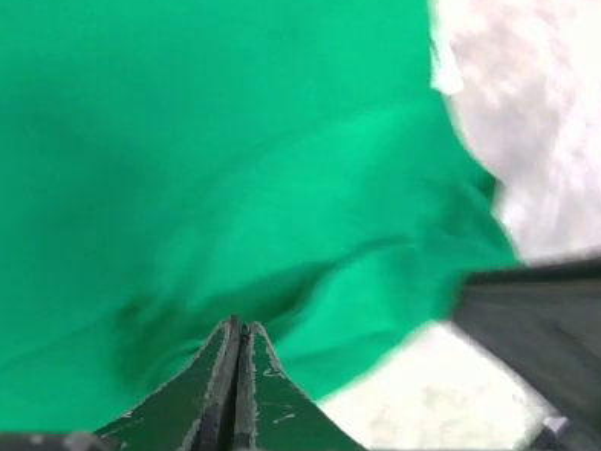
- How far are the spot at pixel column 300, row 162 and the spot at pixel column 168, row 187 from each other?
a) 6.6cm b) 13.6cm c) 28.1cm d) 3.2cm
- a) 6.6cm
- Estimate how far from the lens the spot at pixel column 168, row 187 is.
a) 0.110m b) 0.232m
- b) 0.232m
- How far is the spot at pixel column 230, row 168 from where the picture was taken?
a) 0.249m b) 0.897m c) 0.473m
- a) 0.249m
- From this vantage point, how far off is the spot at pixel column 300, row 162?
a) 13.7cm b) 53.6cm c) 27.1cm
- c) 27.1cm
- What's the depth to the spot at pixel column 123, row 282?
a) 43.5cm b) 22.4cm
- b) 22.4cm
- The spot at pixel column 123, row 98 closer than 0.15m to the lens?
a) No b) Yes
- a) No
